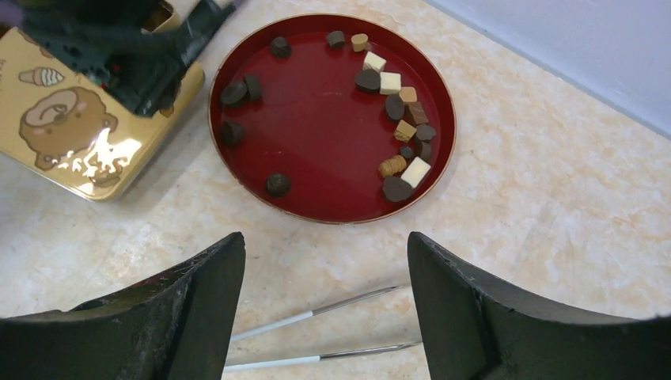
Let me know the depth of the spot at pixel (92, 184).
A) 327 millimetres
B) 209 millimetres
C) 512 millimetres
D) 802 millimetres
A)

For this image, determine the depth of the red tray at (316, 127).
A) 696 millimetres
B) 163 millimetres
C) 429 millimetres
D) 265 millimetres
C)

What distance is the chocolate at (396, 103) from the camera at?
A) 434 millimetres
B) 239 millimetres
A)

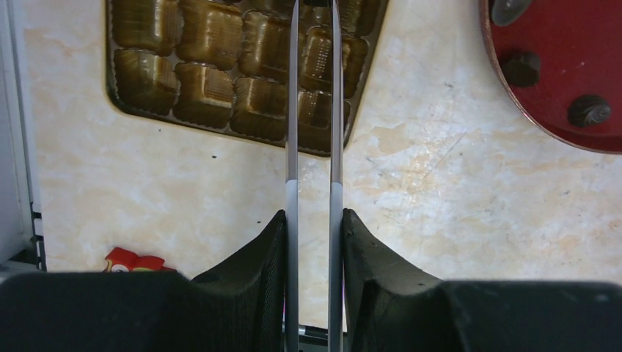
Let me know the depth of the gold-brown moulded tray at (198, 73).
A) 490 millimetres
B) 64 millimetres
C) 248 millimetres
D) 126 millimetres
C)

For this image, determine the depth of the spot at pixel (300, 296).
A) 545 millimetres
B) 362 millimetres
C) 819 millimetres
B)

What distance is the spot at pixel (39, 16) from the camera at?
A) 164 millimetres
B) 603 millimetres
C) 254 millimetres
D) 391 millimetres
C)

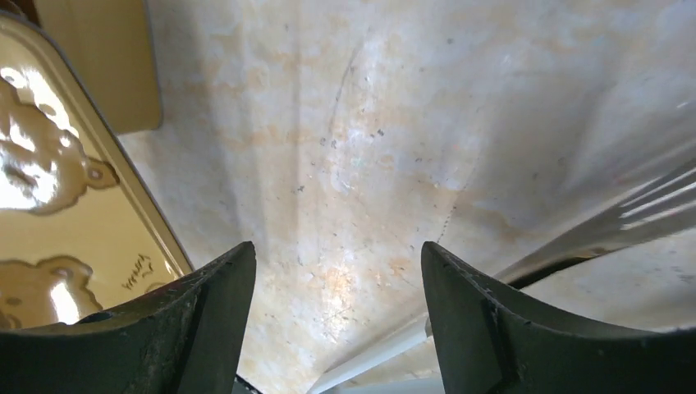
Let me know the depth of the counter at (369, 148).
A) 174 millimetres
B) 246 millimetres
A)

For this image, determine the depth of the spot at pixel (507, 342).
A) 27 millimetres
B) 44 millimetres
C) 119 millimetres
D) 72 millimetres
D)

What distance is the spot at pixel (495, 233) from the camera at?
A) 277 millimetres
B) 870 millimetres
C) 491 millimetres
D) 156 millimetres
D)

